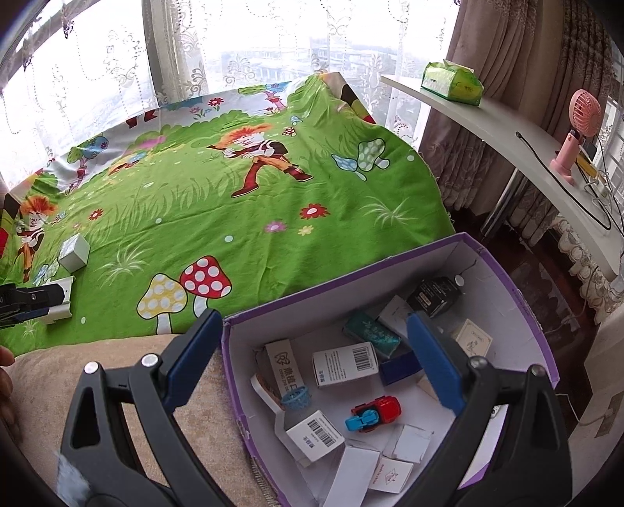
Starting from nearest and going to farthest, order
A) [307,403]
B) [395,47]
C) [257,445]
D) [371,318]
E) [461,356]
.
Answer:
1. [461,356]
2. [257,445]
3. [307,403]
4. [371,318]
5. [395,47]

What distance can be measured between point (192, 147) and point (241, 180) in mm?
210

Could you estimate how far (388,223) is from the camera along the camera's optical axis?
27.0cm

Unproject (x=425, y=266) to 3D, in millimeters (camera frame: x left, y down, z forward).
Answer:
(-144, 32, 290)

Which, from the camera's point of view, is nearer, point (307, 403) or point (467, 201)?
point (307, 403)

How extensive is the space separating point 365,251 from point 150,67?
2.443 feet

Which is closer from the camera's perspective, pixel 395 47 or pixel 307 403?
pixel 307 403

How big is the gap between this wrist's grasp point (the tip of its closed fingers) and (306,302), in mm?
97

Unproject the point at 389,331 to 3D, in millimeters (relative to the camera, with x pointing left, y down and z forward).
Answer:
(-91, 109, 271)

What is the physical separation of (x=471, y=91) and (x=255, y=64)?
574 mm

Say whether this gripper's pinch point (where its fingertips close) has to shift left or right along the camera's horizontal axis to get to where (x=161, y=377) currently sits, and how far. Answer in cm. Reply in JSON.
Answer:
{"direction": "left", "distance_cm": 5.3}

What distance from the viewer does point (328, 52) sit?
1.667 feet

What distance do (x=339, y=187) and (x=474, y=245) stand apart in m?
0.193

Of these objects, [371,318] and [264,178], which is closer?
[371,318]

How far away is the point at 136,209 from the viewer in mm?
302

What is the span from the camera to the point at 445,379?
6.6 centimetres

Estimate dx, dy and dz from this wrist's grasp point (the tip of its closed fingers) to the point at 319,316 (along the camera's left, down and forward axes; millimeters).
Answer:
(-3, 49, 137)

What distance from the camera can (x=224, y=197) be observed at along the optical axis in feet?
1.018

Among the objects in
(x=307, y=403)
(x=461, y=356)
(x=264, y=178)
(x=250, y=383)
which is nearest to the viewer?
(x=461, y=356)

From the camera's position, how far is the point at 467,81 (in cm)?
36.5

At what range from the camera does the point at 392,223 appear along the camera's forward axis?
0.270 m

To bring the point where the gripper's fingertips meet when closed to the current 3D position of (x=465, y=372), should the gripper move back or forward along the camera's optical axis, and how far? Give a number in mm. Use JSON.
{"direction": "back", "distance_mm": 68}

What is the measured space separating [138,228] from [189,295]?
0.156 m

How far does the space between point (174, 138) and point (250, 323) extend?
0.514 m

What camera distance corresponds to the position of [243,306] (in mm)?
210

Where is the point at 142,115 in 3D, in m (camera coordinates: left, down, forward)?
(0.499, -0.366, 0.483)

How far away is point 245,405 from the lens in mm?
156
